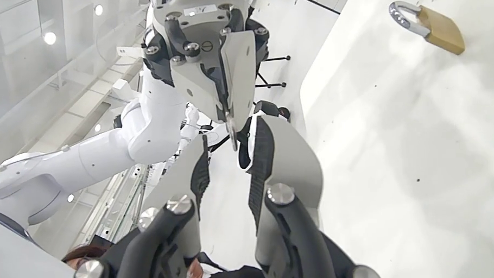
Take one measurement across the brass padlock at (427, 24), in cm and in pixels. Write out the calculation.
Real span ~ 6.6 cm
Endpoints: (389, 5), (464, 43)
Apparent span = sqrt((464 - 389)**2 + (43 - 5)**2) = 84 px
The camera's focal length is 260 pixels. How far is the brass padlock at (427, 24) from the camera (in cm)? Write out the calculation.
Depth = focal length * real span / apparent span = 260 * 6.6 / 84 = 20.4 cm
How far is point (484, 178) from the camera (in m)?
0.159
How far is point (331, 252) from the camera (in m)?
0.075
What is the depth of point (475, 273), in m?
0.145
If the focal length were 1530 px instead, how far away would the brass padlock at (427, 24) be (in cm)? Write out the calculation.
Depth = focal length * real span / apparent span = 1530 * 6.6 / 84 = 120.2 cm
